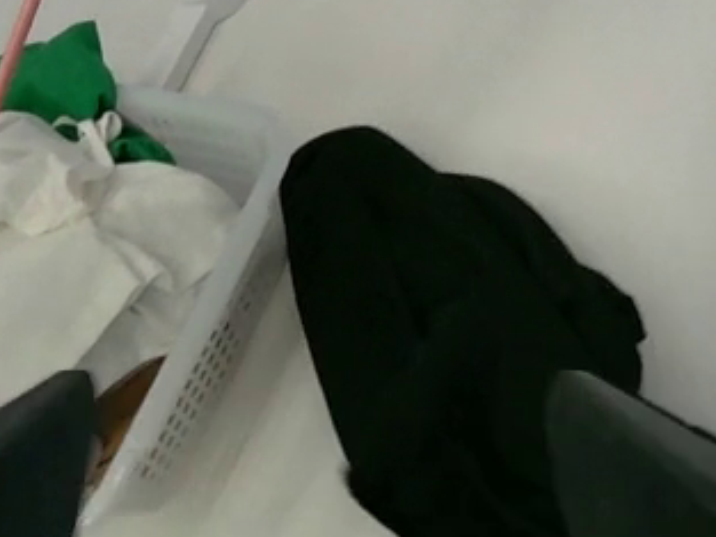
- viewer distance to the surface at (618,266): 0.51m
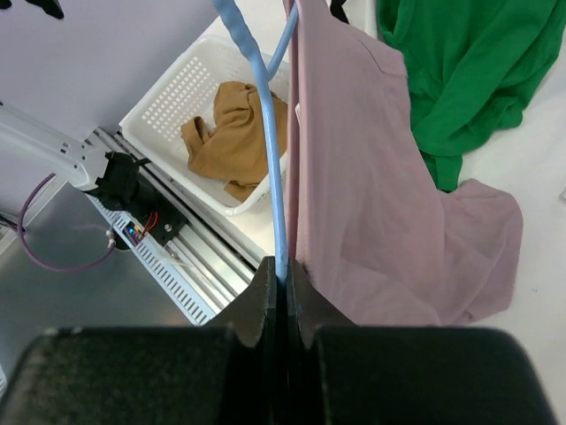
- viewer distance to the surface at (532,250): 0.45m
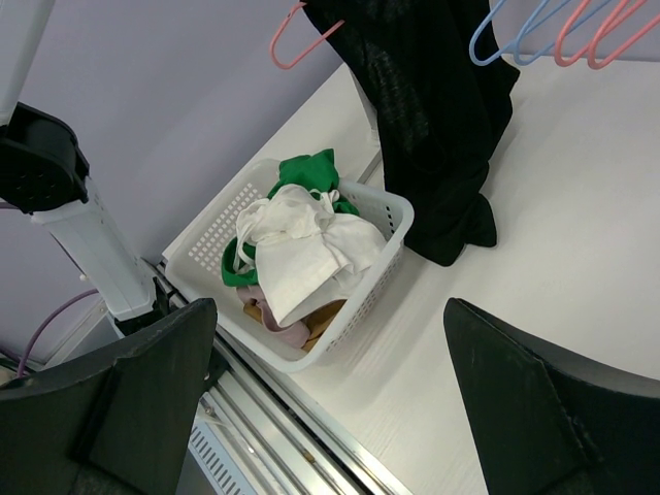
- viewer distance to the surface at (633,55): 0.62m
